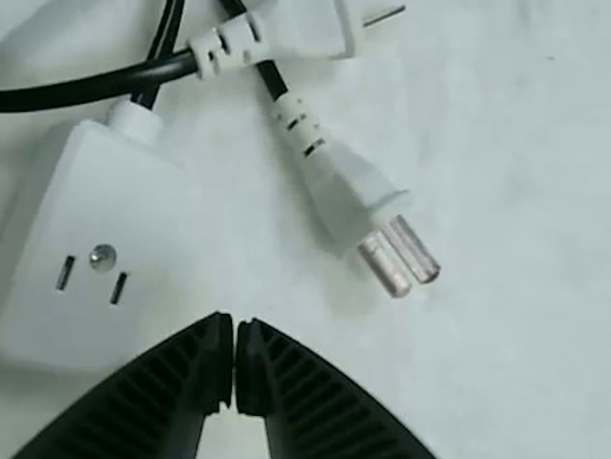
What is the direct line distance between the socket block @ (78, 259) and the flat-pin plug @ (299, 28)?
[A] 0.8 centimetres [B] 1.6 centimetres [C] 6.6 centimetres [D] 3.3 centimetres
[C] 6.6 centimetres
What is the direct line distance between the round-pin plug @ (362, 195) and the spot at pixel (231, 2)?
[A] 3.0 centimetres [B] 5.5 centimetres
[B] 5.5 centimetres
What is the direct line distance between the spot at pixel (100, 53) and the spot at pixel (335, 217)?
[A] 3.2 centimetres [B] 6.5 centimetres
[B] 6.5 centimetres
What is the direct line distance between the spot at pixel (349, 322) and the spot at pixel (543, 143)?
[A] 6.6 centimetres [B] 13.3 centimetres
[A] 6.6 centimetres
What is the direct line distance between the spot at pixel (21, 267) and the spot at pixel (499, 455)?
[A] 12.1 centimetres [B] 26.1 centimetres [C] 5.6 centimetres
[A] 12.1 centimetres
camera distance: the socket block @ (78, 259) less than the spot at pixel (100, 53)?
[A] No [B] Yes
[B] Yes
